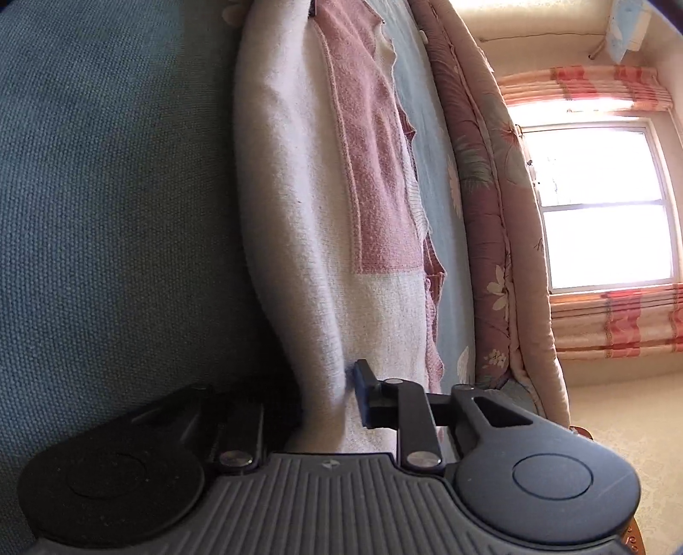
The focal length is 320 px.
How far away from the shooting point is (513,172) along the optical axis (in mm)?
678

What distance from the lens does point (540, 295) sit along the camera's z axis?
0.672 meters

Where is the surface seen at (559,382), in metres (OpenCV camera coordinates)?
(0.595, 0.235, 0.647)

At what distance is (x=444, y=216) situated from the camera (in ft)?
1.522

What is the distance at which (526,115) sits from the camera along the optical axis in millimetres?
1836

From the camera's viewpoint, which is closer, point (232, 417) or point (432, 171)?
point (232, 417)

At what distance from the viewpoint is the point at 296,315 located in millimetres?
99

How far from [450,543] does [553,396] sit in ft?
2.808

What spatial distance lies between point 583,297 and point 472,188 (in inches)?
66.81

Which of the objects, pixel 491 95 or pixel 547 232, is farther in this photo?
pixel 547 232

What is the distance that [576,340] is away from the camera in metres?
1.709

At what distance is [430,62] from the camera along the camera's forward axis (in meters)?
0.730

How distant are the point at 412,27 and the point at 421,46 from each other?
0.245 feet

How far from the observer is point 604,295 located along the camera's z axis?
61.91 inches

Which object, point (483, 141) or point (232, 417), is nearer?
point (232, 417)

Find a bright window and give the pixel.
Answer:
(597, 205)

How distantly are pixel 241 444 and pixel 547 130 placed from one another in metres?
2.848

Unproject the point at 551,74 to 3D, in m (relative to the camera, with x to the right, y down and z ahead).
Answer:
(1.719, -1.701, 1.567)

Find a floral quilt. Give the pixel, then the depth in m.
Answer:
[482,205], 0.706 m
